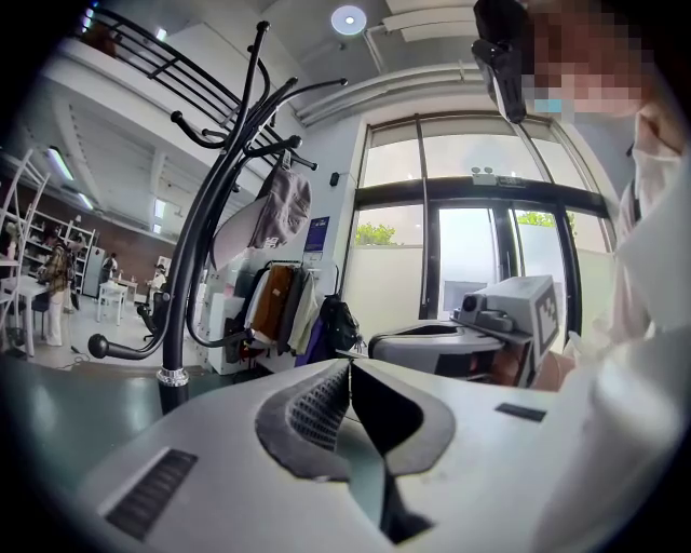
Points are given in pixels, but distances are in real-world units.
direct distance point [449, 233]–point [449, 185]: 0.61 m.
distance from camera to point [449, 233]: 1.55 m.
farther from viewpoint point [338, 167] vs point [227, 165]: Point [338, 167].
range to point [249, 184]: 1.75 m.
